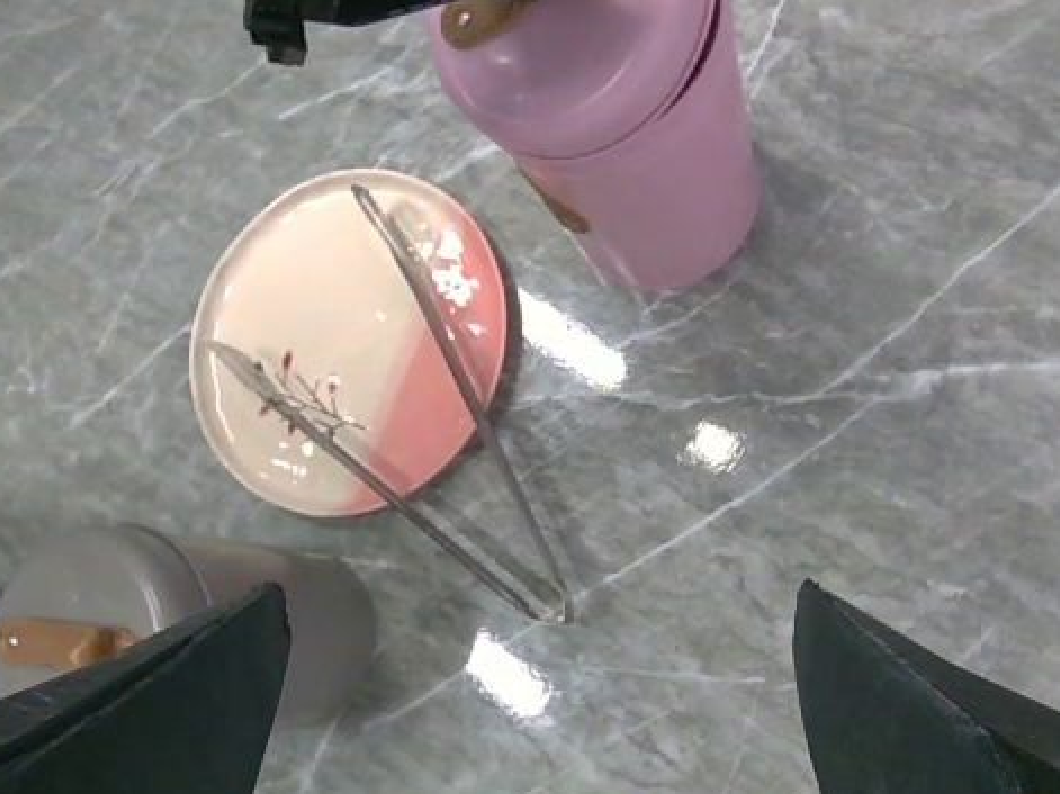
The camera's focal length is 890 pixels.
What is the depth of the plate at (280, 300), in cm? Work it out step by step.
Real size ≈ 21.1 cm
Opposite edges: (259, 497), (438, 188)
Apparent size = √((438 − 259)² + (497 − 188)²) = 357 px
Distance = focal length × real size ÷ apparent size = 890 × 21.1 ÷ 357 = 52.6 cm
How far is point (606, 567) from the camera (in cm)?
47.5
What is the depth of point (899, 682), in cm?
10.1
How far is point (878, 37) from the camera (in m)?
0.467
